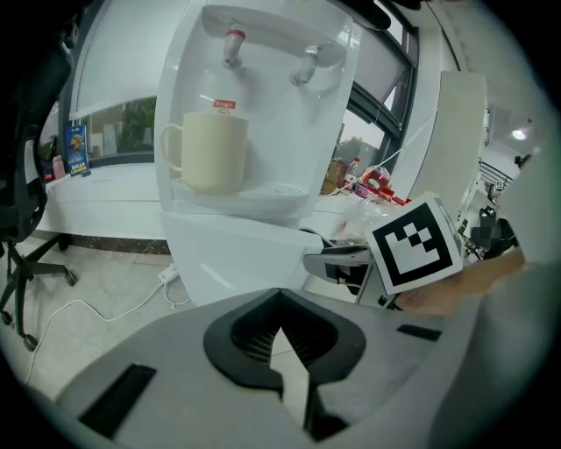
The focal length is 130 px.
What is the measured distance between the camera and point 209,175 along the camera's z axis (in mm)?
141

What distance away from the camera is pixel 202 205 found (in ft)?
0.670

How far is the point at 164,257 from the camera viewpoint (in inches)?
20.37

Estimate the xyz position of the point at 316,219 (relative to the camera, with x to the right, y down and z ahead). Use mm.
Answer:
(204, -25, 705)

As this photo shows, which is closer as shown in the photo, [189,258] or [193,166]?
[193,166]

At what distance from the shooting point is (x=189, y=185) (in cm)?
14.7

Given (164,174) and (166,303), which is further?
(166,303)

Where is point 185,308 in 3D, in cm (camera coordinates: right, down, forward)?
(-34.1, 30.6, 37.4)

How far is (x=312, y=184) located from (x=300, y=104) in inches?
5.90

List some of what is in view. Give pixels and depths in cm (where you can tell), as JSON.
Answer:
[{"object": "cream mug", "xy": [210, 150], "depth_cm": 12.6}, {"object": "water dispenser", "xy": [262, 96]}]

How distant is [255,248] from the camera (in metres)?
0.202

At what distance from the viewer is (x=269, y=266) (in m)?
0.218

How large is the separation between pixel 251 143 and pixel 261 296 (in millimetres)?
225

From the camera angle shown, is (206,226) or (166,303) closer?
(206,226)

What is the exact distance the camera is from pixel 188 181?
0.144 meters

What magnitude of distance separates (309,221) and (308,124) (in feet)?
1.740

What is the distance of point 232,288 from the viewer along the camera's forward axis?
10.43 inches

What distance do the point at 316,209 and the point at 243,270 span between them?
0.537 m
